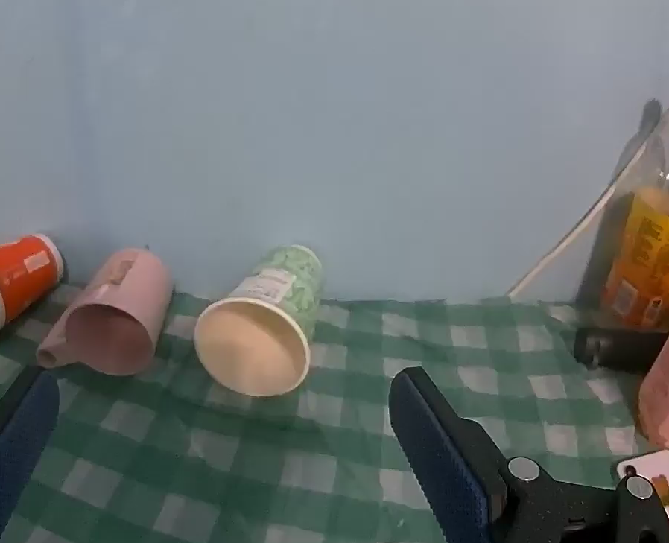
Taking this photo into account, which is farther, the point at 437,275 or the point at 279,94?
the point at 437,275

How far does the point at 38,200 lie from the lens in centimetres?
38.5

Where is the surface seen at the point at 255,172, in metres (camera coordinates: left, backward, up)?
(0.067, -0.391, 0.087)

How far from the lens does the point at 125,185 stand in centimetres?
38.7

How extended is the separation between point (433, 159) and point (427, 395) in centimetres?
32.6

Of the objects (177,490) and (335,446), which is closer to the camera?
(177,490)

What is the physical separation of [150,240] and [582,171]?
0.44 metres

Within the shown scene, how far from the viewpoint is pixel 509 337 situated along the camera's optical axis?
0.43 metres

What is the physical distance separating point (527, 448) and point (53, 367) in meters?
0.39

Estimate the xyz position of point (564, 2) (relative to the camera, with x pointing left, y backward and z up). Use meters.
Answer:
(-0.219, -0.320, 0.225)

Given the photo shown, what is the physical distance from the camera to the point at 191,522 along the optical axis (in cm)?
24.4

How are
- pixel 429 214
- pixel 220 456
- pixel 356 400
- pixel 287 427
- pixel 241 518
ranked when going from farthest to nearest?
pixel 429 214 > pixel 356 400 > pixel 287 427 > pixel 220 456 > pixel 241 518

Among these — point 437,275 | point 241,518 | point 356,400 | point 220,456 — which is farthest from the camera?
point 437,275

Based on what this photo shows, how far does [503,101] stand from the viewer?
1.213ft

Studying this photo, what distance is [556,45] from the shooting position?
1.122ft

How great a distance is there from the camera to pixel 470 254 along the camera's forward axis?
448 millimetres

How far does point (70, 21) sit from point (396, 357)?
1.337 feet

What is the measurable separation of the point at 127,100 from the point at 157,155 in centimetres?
5.7

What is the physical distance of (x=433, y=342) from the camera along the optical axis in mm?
418

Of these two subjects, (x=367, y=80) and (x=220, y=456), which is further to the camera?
(x=367, y=80)

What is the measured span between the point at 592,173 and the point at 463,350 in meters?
0.22

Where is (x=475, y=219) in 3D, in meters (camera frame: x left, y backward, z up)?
(-0.138, -0.428, 0.048)

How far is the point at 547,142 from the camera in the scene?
0.39 metres
